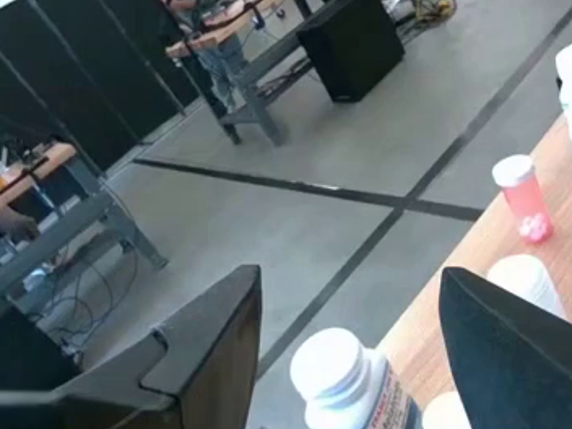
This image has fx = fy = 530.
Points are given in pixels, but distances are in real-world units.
> I want to know how far point x=199, y=369 is from point x=23, y=77.
From point x=199, y=369 to point x=23, y=77 it is 4.71 m.
> Does point x=199, y=369 lie beyond 0.1 m of the camera? Answer yes or no.
no
> is point x=507, y=108 nearer to camera compared to point x=411, y=421
Answer yes or no.
no
> Is point x=285, y=329 less than 3.8 m from the camera? Answer yes or no.
yes
> So how far away from us is point x=485, y=59 in this picture?
From the viewpoint of this photo, point x=485, y=59 is 3.09 m away.
> Distance, point x=411, y=421 to point x=507, y=108?
Measured in 3D, the distance from point x=411, y=421 to point x=507, y=108 is 2.52 m.
> Where along the depth axis is point x=23, y=77, counting from the camera?
The camera sees point x=23, y=77 at a depth of 4.17 m.
> How far is point x=238, y=49 from point x=485, y=59?
From point x=238, y=49 to point x=485, y=59 it is 1.69 m.
